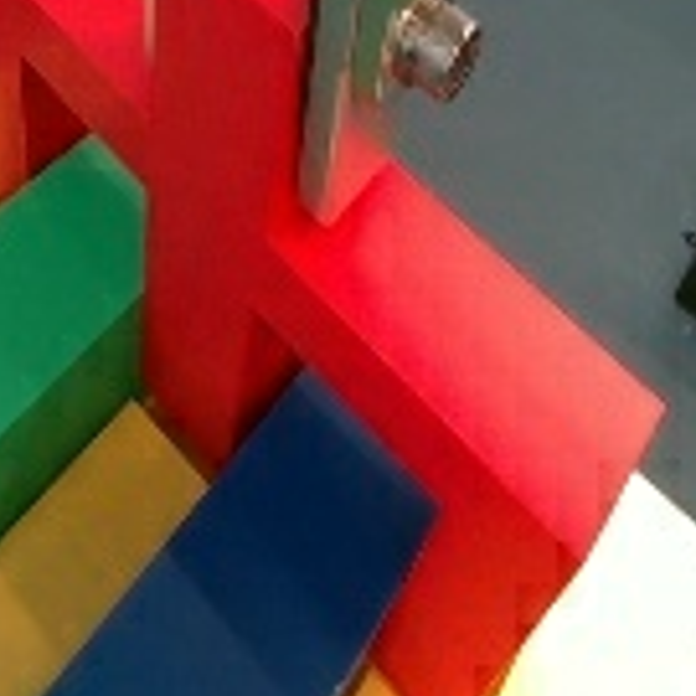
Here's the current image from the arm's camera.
Looking at this photo, what's the depth of the surface at x=487, y=59? I need it in millimetres. Answer in JSON.
Answer:
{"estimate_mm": 388}
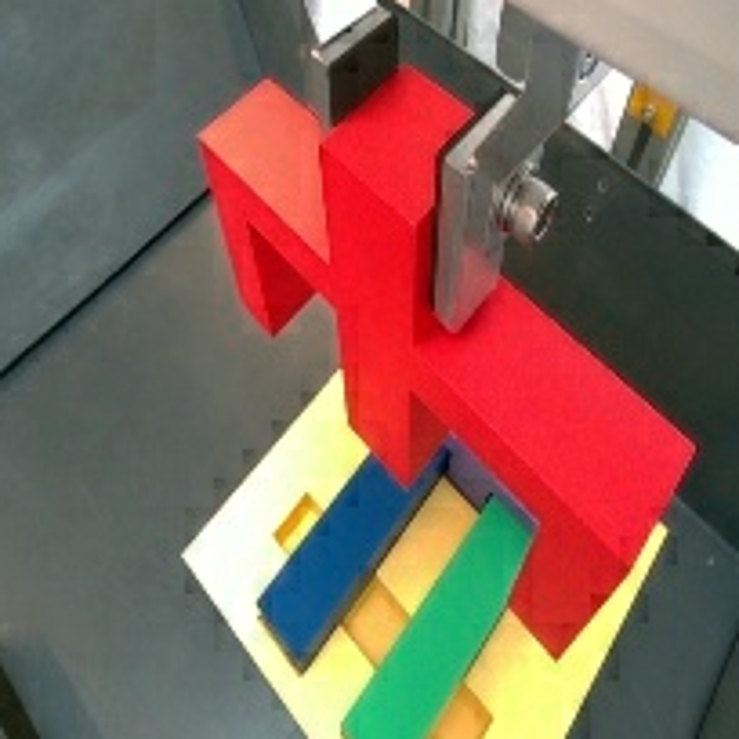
Looking at this photo, what's the depth of the surface at x=548, y=364? I need it in millimetres. Answer in JSON.
Answer:
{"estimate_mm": 146}
